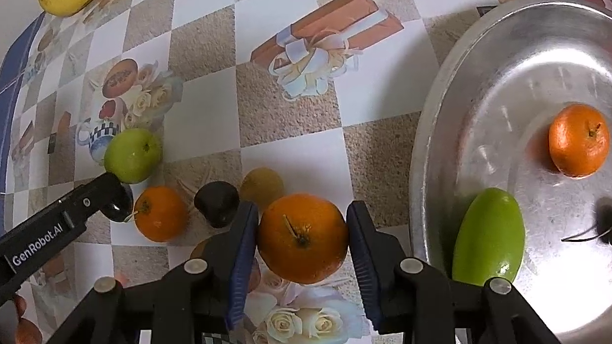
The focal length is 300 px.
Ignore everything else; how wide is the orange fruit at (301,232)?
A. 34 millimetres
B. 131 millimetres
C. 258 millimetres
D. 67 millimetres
A
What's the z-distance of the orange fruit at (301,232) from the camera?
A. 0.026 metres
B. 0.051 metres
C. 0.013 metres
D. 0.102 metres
D
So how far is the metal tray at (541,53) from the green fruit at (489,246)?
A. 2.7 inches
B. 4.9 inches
B
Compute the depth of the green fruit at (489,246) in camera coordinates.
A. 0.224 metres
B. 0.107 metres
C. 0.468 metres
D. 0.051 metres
B
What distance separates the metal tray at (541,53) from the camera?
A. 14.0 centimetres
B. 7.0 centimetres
A
